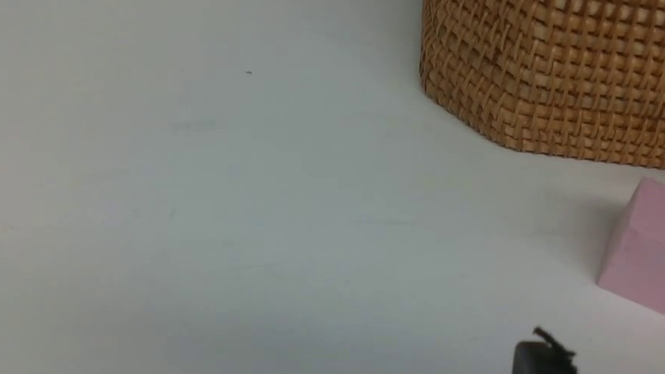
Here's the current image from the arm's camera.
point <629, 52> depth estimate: 11.2 in
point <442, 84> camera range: 13.1 in
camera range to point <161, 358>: 8.8 in
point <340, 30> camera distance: 15.1 in
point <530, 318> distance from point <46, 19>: 10.8 in
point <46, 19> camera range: 14.0 in
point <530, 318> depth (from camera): 9.9 in
